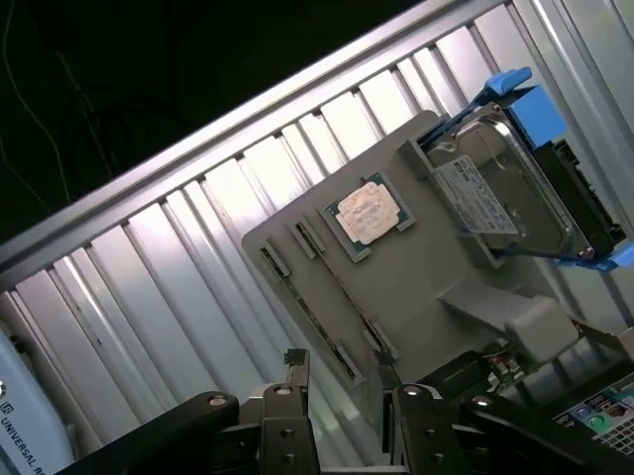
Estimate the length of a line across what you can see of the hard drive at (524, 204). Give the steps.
True span ~ 9.9 cm
Opposite edges: (468, 116), (559, 257)
Span in the image = sqrt((559 - 468)**2 + (257 - 116)**2) = 168 px
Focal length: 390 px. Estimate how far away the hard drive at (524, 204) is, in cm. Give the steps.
Depth = focal length * true span / span in the image = 390 * 9.9 / 168 = 23.0 cm
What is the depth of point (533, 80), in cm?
35.3
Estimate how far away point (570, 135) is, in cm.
35.5
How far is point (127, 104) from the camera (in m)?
1.142
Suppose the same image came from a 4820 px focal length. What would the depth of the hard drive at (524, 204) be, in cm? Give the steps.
Depth = focal length * true span / span in the image = 4820 * 9.9 / 168 = 284.0 cm
